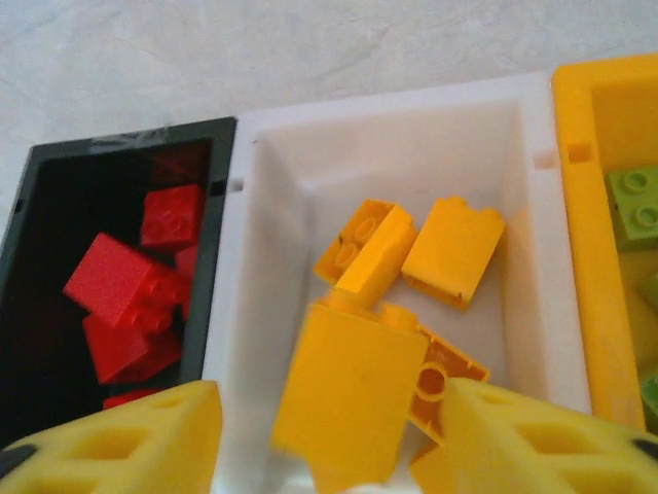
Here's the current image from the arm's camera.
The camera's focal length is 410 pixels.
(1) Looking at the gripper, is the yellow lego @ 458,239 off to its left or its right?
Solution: right
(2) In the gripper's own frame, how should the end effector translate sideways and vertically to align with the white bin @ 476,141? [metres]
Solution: 0.058 metres to the right, 0.040 metres up
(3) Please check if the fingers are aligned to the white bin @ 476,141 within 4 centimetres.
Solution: no
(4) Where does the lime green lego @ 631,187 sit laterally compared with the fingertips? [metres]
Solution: 0.127 metres to the right
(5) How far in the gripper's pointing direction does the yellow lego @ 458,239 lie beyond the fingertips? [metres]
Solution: 0.090 metres
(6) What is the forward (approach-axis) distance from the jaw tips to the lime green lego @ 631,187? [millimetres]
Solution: 94 millimetres
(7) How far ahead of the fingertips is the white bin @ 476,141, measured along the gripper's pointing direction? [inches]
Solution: 3.6 inches
